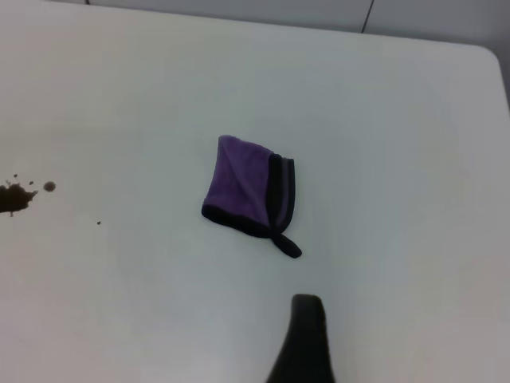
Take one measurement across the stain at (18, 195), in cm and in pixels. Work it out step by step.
Real size ≈ 3.4 cm
Edge pixels: (18, 183), (18, 211)
Size in the image = 211 − 183 = 28 px
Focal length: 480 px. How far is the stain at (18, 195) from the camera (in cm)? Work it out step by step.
Distance from the camera = focal length × real size ÷ size in the image = 480 × 3.4 ÷ 28 = 58.3 cm
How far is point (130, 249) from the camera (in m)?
0.547
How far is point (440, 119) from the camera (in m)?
0.643
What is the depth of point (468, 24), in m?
0.689
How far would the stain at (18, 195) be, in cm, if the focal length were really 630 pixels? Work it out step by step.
Distance from the camera = focal length × real size ÷ size in the image = 630 × 3.4 ÷ 28 = 76.5 cm
